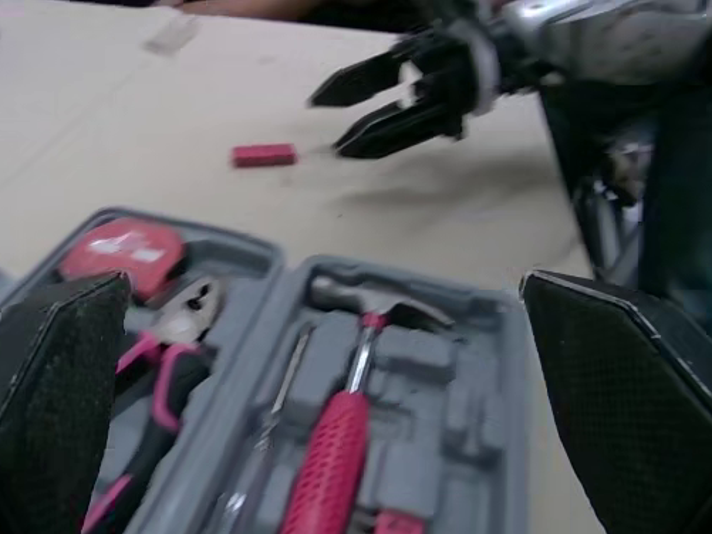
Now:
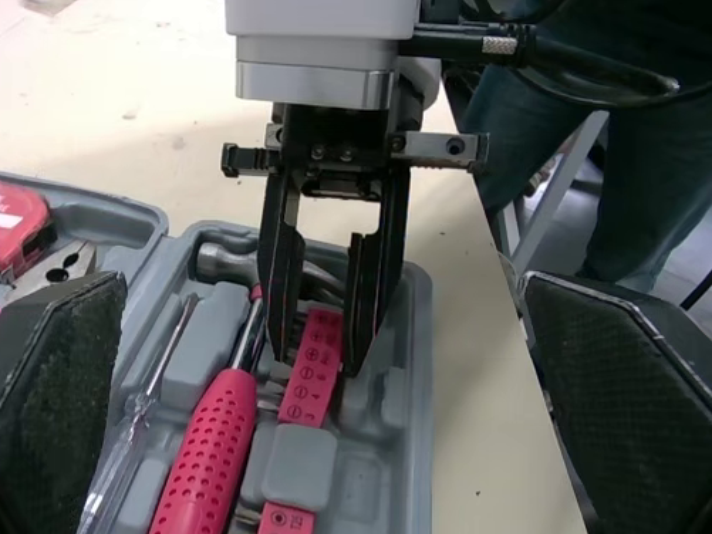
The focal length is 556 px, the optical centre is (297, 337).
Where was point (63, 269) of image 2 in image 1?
[197, 299]
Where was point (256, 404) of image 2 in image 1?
[369, 422]
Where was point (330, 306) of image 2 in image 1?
[433, 334]
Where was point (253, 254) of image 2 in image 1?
[361, 285]
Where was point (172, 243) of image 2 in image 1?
[290, 275]
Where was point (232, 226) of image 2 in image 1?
[342, 260]
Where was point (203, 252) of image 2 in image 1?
[317, 283]
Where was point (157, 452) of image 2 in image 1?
[284, 462]
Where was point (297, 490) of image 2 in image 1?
[408, 500]
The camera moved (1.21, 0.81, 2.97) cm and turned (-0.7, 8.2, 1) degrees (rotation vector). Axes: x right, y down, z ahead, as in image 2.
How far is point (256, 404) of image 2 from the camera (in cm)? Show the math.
In image 1: (369, 422)
Lens distortion: small
Corrected for the turn = (369, 422) rotated by (0.7, -8.2, -1) degrees = (290, 414)
Shift in x = 290 - 256 = 34 px
Pixels from centre = 290 - 297 = -7 px
Depth = (focal length · move right - pixels from centre · move ahead) / shift = (556 · 1.21 - (-7) · 2.97) / 34 = (672.76 - (-20.79)) / 34 = 693.55 / 34 = 20.4 cm
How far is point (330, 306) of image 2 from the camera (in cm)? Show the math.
In image 1: (433, 334)
Lens distortion: small
Corrected for the turn = (433, 334) rotated by (0.7, -8.2, -1) degrees = (351, 326)
Shift in x = 351 - 330 = 21 px
Pixels from centre = 351 - 297 = 54 px
Depth = (focal length · move right - pixels from centre · move ahead) / shift = (556 · 1.21 - 54 · 2.97) / 21 = (672.76 - 160.38) / 21 = 512.38 / 21 = 24.4 cm
